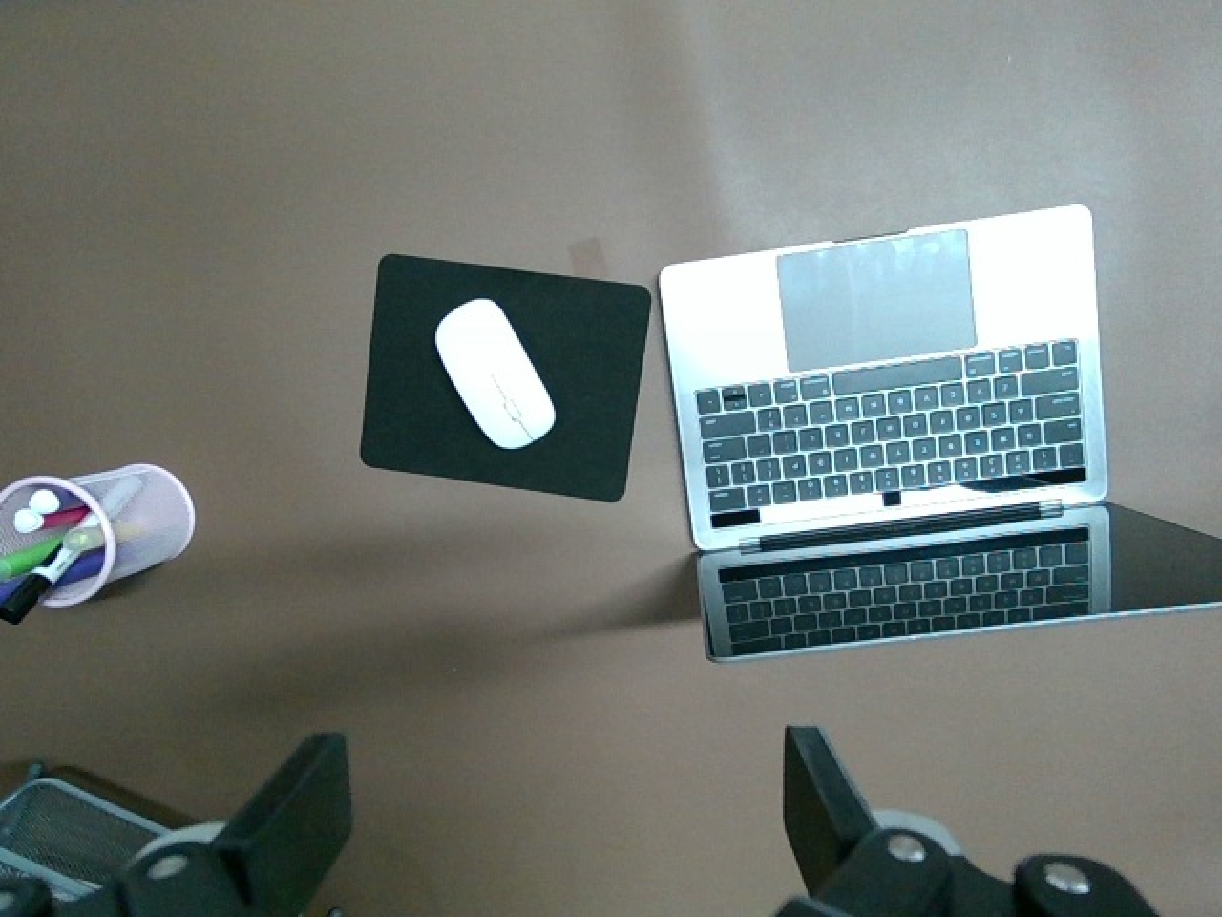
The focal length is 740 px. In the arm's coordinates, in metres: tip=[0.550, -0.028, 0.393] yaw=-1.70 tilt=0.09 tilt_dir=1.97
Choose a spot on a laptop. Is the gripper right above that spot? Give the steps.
Laptop: pixel (888, 383)
Spot straight below the gripper: (647, 477)
Gap right in the picture ≈ 0.175 m
Gap up in the picture ≈ 0.068 m
Picture right, in the arm's axes = (cos(yaw), sin(yaw)) = (cos(-1.70), sin(-1.70)) = (-0.129, -0.992)
Picture up, in the arm's axes = (-sin(yaw), cos(yaw)) = (0.992, -0.129)
Move = gap right · picture right + gap up · picture up = 0.175 · (-0.129, -0.992) + 0.068 · (0.992, -0.129) = (0.045, -0.182) m
Goal = tip + move = (0.550, -0.028) + (0.045, -0.182) = (0.595, -0.210) m
Distance to move = √(0.045² + (-0.182)²) = 0.187 m
Lined up (within 0.02 m)? 0.187 ≥ 0.02, so no
